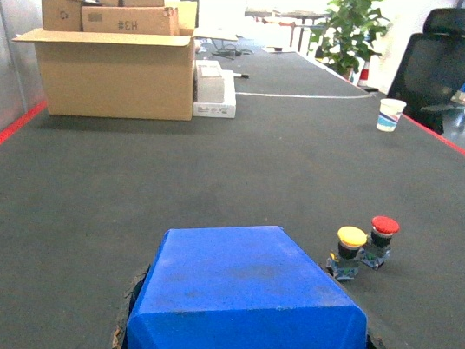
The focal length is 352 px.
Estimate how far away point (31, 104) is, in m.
1.186
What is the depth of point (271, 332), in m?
0.065
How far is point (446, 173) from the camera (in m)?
0.883
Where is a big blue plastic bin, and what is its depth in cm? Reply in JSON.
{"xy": [242, 311], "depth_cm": 6.6}
